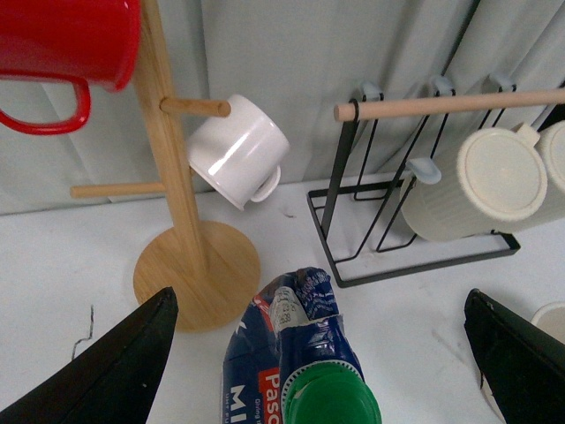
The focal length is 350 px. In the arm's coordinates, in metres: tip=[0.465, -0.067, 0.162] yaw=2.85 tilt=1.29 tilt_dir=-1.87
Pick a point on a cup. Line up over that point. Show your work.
Cup: pixel (236, 152)
Where the gripper would land: (301, 336)
Gap right in the image ≈ -0.039 m
Gap up in the image ≈ 0.158 m
Image right, in the arm's axes = (cos(yaw), sin(yaw)) = (cos(2.85), sin(2.85)) = (-0.958, 0.287)
Image up, in the arm's axes = (-sin(yaw), cos(yaw)) = (-0.287, -0.958)
Move = gap right × image right + gap up × image up = -0.039 × (-0.958, 0.287) + 0.158 × (-0.287, -0.958) = (-0.008, -0.163) m
Goal = tip + move = (0.465, -0.067) + (-0.008, -0.163) = (0.457, -0.230) m
Distance to move = √((-0.008)² + (-0.163)²) = 0.163 m
Lined up before the move (within 0.02 m)? 0.163 ≥ 0.02, so no
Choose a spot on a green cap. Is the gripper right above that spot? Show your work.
Green cap: pixel (328, 393)
Where the gripper would land: (301, 336)
Gap right in the image ≈ 0.008 m
Gap up in the image ≈ -0.019 m
Image right, in the arm's axes = (cos(yaw), sin(yaw)) = (cos(2.85), sin(2.85)) = (-0.958, 0.287)
Image up, in the arm's axes = (-sin(yaw), cos(yaw)) = (-0.287, -0.958)
Move = gap right × image right + gap up × image up = 0.008 × (-0.958, 0.287) + (-0.019) × (-0.287, -0.958) = (-0.002, 0.020) m
Goal = tip + move = (0.465, -0.067) + (-0.002, 0.020) = (0.463, -0.047) m
Distance to move = √((-0.002)² + 0.020²) = 0.02010 m
Lined up (within 0.02 m)? 0.02010 ≥ 0.02, so no
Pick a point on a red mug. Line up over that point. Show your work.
Red mug: pixel (81, 43)
Where the gripper would land: (301, 336)
Gap right in the image ≈ -0.091 m
Gap up in the image ≈ 0.088 m
Image right, in the arm's axes = (cos(yaw), sin(yaw)) = (cos(2.85), sin(2.85)) = (-0.958, 0.287)
Image up, in the arm's axes = (-sin(yaw), cos(yaw)) = (-0.287, -0.958)
Move = gap right × image right + gap up × image up = -0.091 × (-0.958, 0.287) + 0.088 × (-0.287, -0.958) = (0.062, -0.110) m
Goal = tip + move = (0.465, -0.067) + (0.062, -0.110) = (0.527, -0.177) m
Distance to move = √(0.062² + (-0.110)²) = 0.126 m
Lined up before the move (within 0.02 m)? 0.126 ≥ 0.02, so no
